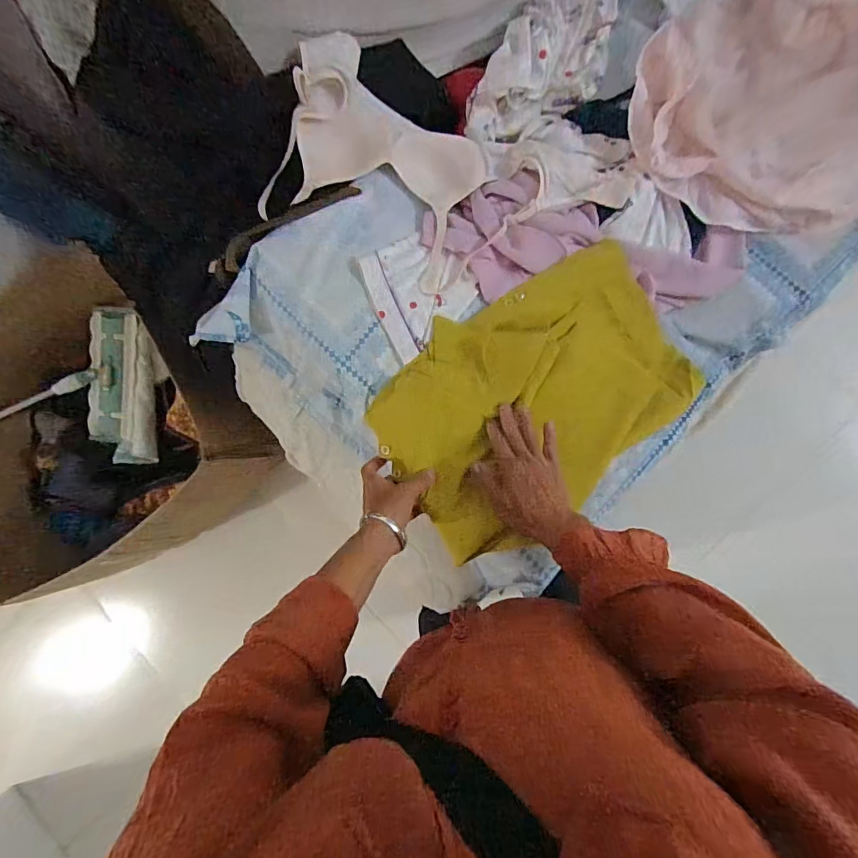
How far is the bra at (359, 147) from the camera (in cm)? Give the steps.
Opposite edges: (296, 91), (488, 178)
Actual span ~ 28.0 cm
Apparent span = sqrt((488 - 296)**2 + (178 - 91)**2) = 211 px
Focal length ~ 450 px
Distance = focal length * actual span / apparent span = 450 * 28.0 / 211 = 59.7 cm
